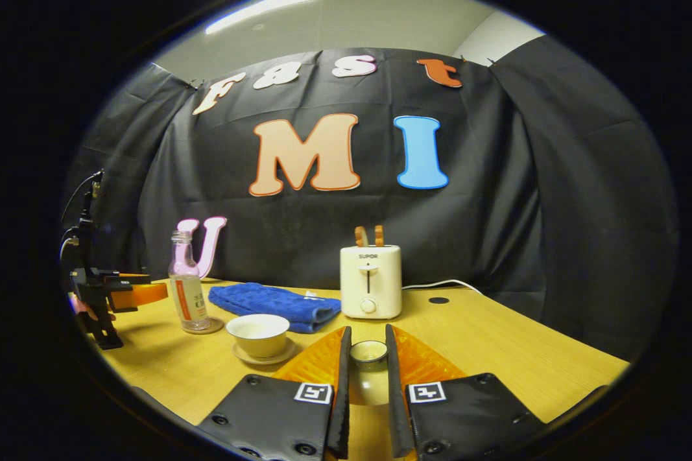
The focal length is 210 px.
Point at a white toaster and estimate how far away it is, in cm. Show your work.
Location: (371, 263)
Edges: (340, 282), (401, 282)
Span in pixels = 401 - 340 = 61 px
Actual span ≈ 12.8 cm
Distance = focal length · actual span / span in pixels = 210 · 12.8 / 61 = 44.1 cm
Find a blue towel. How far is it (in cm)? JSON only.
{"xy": [244, 299], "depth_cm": 41.1}
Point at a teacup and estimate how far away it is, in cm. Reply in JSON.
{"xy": [259, 329], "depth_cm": 25.1}
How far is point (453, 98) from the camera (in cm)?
63.1
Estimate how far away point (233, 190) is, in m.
0.64
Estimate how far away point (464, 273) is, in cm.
62.4
